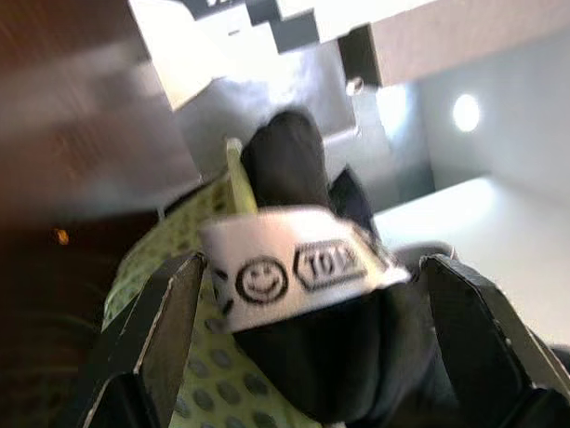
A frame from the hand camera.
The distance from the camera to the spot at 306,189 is 16.9 cm.
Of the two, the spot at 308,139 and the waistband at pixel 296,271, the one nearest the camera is the waistband at pixel 296,271.
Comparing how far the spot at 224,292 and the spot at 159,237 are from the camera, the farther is the spot at 159,237.
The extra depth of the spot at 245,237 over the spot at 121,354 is 4.9 cm.
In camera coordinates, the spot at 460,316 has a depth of 9.0 cm.
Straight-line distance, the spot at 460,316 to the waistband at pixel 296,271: 4.8 cm.
